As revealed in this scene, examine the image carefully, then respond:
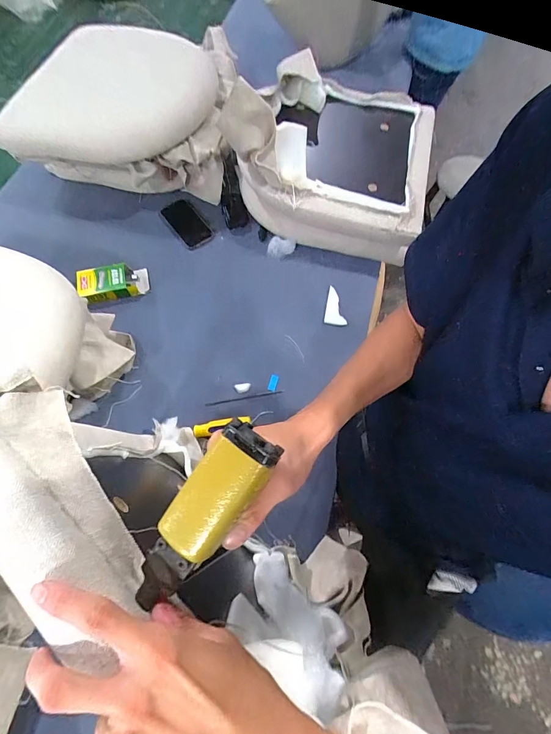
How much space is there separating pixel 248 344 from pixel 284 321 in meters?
0.10

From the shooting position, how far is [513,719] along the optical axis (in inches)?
44.25

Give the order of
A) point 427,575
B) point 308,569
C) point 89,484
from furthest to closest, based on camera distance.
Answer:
point 308,569, point 427,575, point 89,484

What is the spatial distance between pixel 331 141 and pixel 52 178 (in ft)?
2.55

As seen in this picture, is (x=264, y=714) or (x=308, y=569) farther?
(x=308, y=569)

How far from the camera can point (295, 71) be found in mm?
759

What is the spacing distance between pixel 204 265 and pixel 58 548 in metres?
0.75

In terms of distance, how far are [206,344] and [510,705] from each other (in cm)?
148.8

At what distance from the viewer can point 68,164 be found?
96.0 cm

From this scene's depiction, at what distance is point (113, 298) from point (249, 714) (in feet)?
2.70

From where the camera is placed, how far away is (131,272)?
33.92 inches

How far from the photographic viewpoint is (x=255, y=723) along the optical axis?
0.19 meters

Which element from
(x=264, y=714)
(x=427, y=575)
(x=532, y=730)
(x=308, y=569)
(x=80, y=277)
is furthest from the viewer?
(x=532, y=730)

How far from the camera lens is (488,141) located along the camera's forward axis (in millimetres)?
1806

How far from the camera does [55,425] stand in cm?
29.8

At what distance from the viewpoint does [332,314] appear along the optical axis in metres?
0.81

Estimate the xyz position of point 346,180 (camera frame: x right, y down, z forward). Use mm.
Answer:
(170, -450, 855)

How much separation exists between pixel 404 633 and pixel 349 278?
27.10 inches

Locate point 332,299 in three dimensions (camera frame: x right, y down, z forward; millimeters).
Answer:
(131, -155, 816)

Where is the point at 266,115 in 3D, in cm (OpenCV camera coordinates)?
(-1.6, -46.8, 65.9)

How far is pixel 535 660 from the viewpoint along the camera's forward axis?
116.6 centimetres

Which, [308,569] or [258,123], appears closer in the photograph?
[308,569]

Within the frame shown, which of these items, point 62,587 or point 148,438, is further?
point 148,438
